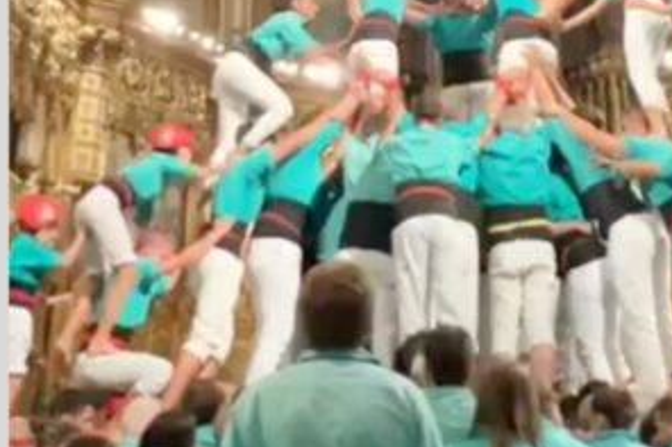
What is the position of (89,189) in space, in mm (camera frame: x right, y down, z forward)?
(-1177, -166, 6471)

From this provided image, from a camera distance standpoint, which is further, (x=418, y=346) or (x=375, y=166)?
(x=375, y=166)

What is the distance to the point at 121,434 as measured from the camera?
18.1ft

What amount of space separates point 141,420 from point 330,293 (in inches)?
85.6

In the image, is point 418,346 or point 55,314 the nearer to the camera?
point 418,346

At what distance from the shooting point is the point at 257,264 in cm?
618

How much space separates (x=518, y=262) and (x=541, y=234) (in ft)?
0.58

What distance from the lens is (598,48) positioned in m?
7.01

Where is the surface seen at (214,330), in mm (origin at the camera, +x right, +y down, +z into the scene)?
(-548, 480, 6134)

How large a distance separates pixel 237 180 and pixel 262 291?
57 centimetres

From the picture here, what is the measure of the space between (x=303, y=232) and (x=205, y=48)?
3.85ft

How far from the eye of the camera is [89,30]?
22.5ft

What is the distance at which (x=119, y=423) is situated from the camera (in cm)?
564

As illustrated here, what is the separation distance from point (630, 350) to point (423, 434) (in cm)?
286

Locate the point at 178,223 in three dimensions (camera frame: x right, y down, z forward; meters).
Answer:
(-0.76, 0.00, 6.54)

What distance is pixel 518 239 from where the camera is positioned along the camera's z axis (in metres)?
6.19

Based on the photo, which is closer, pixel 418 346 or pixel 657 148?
pixel 418 346

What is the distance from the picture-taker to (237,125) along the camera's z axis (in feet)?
21.9

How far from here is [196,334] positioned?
611 centimetres

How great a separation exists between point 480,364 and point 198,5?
2.44 meters

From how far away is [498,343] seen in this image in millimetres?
6147
